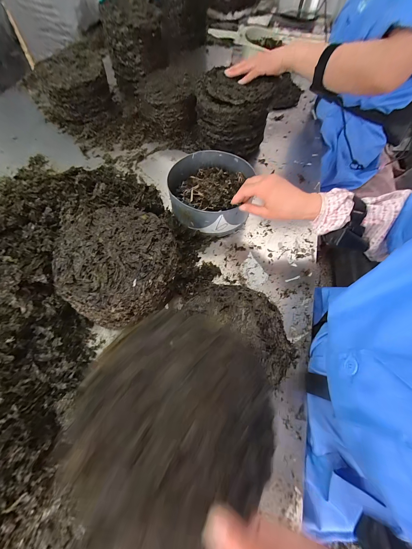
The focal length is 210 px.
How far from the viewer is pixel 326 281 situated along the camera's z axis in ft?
4.259

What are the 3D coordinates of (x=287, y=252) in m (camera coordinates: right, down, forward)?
(0.194, -0.052, 0.487)

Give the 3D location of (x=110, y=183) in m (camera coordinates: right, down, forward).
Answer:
(-0.247, -0.233, 0.529)

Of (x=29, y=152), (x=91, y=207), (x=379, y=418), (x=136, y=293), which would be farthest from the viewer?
(x=29, y=152)

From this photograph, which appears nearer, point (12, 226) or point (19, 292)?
point (19, 292)

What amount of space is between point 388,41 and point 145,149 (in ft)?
2.079

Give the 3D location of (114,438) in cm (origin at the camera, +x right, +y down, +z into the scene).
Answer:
(-7.2, 12.9, 16.1)

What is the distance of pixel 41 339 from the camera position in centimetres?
37.7

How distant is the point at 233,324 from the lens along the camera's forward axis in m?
0.364

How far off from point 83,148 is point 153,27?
1.603 ft

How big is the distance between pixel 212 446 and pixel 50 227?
1.691ft

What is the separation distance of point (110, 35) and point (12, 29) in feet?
4.275

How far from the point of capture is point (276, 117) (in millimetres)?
795

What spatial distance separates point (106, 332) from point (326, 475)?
0.423 m

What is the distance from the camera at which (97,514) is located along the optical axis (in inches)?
5.45

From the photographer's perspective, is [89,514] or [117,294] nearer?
[89,514]

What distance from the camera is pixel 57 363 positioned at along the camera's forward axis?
14.08 inches

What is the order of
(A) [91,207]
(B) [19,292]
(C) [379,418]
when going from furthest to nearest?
(A) [91,207], (B) [19,292], (C) [379,418]

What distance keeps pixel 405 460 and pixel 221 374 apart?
163mm

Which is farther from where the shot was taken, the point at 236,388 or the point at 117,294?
the point at 117,294

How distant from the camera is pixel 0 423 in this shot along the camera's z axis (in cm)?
29.0

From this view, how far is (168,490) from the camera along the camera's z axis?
163mm

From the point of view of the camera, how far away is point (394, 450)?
0.177m
